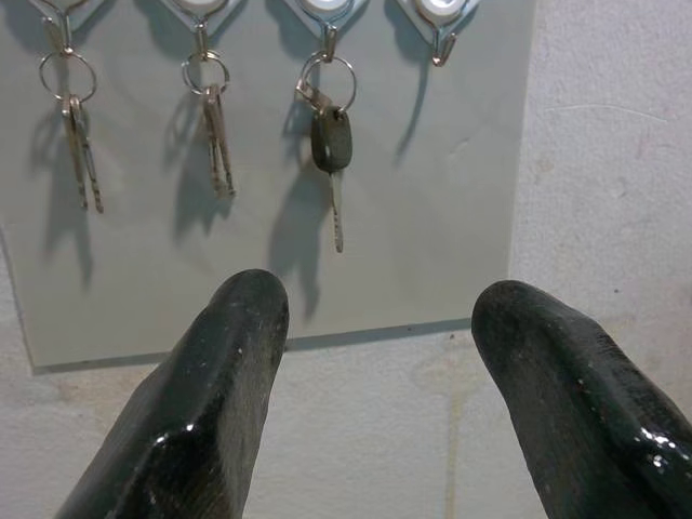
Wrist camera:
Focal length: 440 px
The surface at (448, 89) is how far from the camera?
26.9 centimeters
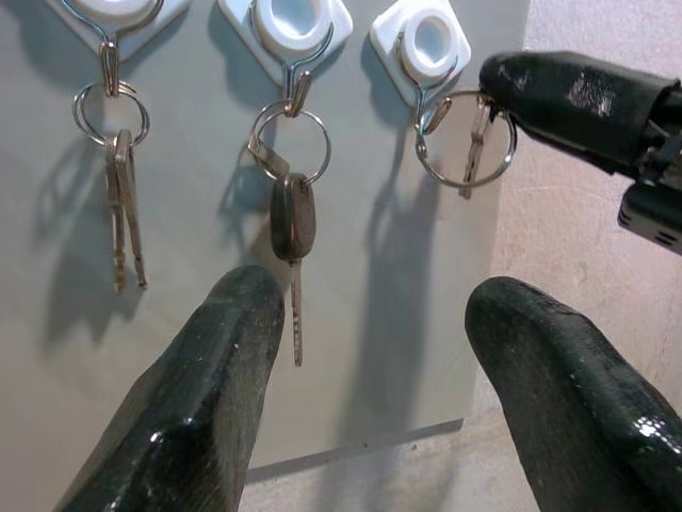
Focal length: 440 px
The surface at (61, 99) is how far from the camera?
14.8 centimeters
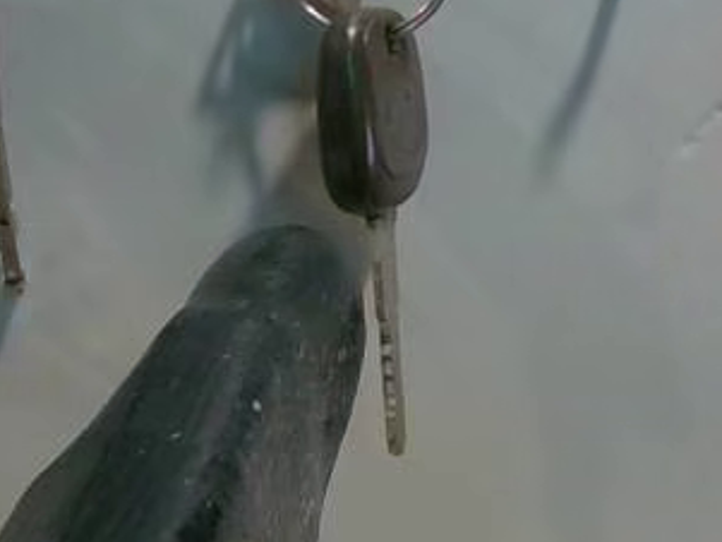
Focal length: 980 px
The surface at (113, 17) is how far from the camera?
17.2 centimeters
